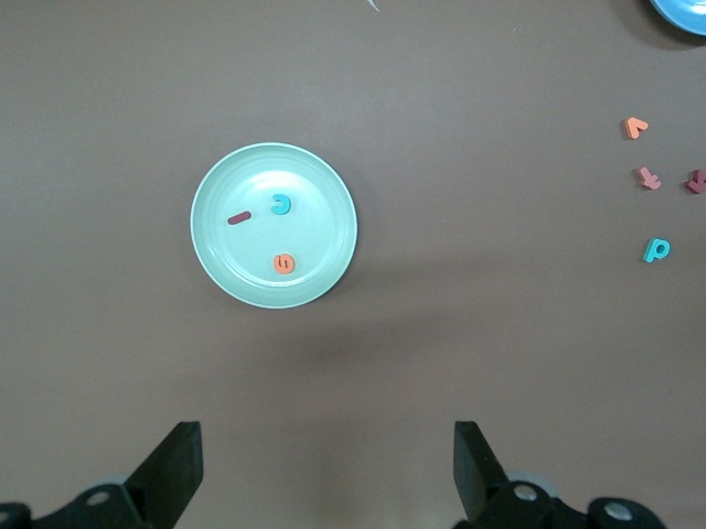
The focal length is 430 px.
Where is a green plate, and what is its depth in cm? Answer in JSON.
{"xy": [273, 212], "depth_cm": 52.3}
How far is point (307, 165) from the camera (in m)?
0.51
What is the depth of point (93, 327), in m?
0.55
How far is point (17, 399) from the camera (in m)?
0.57
